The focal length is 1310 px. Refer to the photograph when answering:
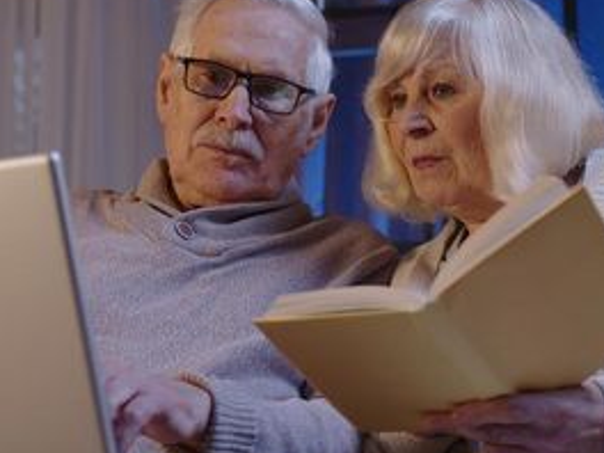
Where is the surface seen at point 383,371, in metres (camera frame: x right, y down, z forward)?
(0.06, 0.11, 1.03)

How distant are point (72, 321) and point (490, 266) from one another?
29cm

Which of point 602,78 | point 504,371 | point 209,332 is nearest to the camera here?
point 504,371

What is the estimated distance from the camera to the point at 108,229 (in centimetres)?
159

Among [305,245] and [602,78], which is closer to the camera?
[305,245]

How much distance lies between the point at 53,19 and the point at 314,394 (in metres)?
1.26

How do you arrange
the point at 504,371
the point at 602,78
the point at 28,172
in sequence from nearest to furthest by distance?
the point at 28,172, the point at 504,371, the point at 602,78

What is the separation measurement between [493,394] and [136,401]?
289 millimetres

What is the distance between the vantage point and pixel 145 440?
4.32ft

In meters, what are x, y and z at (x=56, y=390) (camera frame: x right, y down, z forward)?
(-0.16, 0.11, 0.87)

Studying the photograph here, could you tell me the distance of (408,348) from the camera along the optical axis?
988 mm

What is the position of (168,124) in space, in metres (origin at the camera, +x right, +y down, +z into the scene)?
(-0.17, -0.13, 1.69)

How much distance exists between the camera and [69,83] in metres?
2.44

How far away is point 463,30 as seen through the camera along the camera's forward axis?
4.68ft

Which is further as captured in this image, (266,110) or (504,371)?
(266,110)

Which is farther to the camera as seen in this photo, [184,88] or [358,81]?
[358,81]

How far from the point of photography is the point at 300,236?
153 cm

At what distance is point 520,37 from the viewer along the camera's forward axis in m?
1.43

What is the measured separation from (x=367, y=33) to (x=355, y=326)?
1.50m

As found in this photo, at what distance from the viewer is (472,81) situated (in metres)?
1.41

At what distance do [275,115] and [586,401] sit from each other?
2.20 feet

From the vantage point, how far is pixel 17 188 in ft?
2.80

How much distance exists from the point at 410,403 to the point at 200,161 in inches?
24.2
